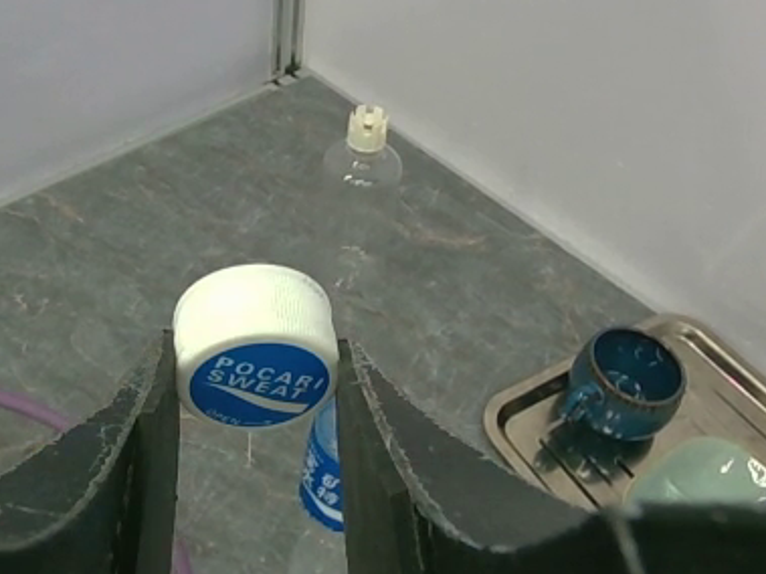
<question>I want to know how far the white bottle cap at (255,326) is from the camera. No need to be exact. Reply in plain English.</question>
<answer>The white bottle cap at (255,326) sits 13 cm from the camera.</answer>
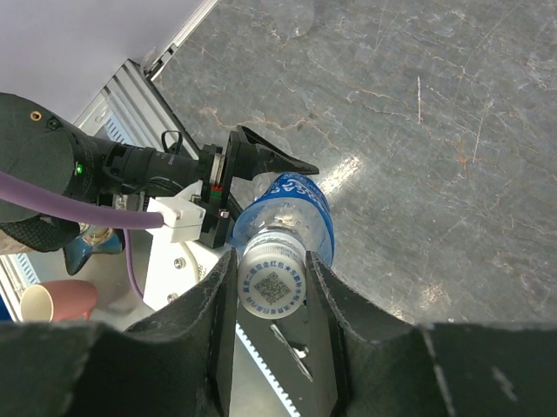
<question>I want to know how far the cap at (271,269) is from the camera. No need to be exact. Reply in plain English.</question>
<answer>The cap at (271,269) sits 13 cm from the camera.</answer>
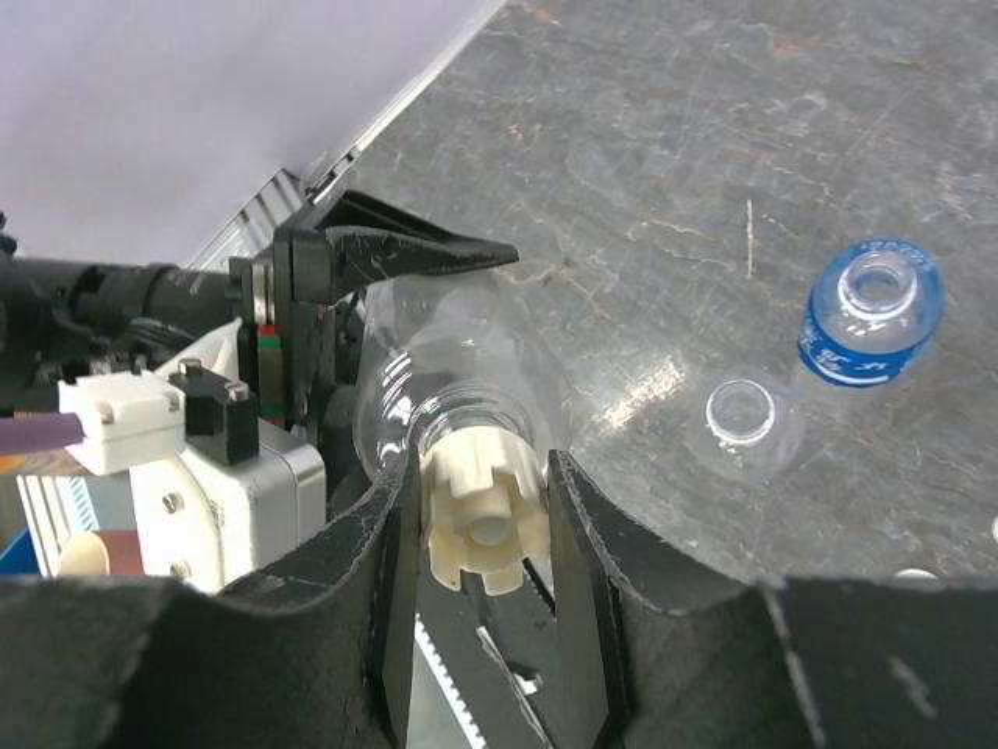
<question>I want to know how far the bottle at (875,305) is from the camera. No need to be exact. Reply in plain English.</question>
<answer>The bottle at (875,305) sits 28 cm from the camera.</answer>
